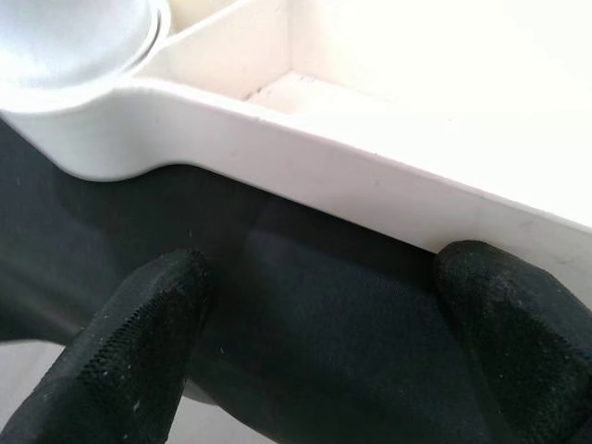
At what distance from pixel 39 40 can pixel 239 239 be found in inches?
2.81

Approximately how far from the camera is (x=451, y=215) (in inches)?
3.48

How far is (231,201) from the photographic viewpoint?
122mm

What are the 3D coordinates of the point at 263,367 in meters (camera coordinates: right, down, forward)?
(-0.009, 0.041, 0.101)

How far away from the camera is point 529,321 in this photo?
6.5cm

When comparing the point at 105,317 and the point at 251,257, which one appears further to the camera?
the point at 251,257

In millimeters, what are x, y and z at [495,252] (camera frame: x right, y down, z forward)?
(44, 8, 82)

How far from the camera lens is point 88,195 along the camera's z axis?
0.416ft

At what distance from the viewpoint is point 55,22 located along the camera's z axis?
0.297 ft

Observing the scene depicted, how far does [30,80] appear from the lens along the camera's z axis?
0.094 meters

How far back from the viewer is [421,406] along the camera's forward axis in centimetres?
9.2

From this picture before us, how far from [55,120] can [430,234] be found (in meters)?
0.102

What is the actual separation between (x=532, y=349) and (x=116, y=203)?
121 mm

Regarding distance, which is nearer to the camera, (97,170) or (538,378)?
(538,378)

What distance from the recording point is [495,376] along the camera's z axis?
0.249 feet

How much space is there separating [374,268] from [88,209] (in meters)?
0.095

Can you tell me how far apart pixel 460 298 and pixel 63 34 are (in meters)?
0.115

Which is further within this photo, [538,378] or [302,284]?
[302,284]

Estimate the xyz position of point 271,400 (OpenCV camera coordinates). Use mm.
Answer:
(-7, 50, 100)

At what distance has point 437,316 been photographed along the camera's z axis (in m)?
0.102
